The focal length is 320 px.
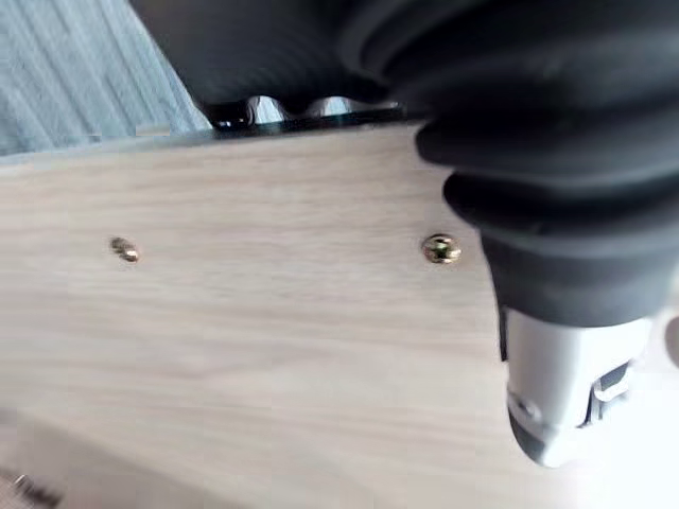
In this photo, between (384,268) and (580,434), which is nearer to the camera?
(580,434)

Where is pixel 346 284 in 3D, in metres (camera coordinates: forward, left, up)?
(0.126, 0.001, -0.008)

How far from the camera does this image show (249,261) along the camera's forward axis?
0.132m

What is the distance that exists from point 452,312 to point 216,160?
9.7 cm

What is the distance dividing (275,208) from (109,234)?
8.0cm

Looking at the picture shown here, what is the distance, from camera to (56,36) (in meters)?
0.665

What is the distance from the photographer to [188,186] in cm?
11.9

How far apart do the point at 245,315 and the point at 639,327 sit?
0.442 ft

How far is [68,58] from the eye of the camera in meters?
0.687

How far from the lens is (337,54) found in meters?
0.065

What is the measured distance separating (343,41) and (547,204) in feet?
0.150

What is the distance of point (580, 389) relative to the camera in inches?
2.53

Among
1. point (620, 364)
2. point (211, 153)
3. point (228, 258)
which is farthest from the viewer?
point (228, 258)

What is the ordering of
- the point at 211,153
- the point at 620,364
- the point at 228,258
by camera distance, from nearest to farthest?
the point at 620,364 → the point at 211,153 → the point at 228,258

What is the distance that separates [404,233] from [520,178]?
59mm

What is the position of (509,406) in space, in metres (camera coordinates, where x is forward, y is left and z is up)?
(0.083, -0.041, -0.036)

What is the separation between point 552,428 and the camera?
2.85 inches

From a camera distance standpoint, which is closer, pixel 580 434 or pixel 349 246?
pixel 580 434

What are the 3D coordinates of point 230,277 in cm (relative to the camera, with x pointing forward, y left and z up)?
(13.8, 5.1, -0.6)

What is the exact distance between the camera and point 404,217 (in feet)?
0.347

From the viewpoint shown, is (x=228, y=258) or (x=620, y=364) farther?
(x=228, y=258)

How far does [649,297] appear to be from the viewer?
54 millimetres
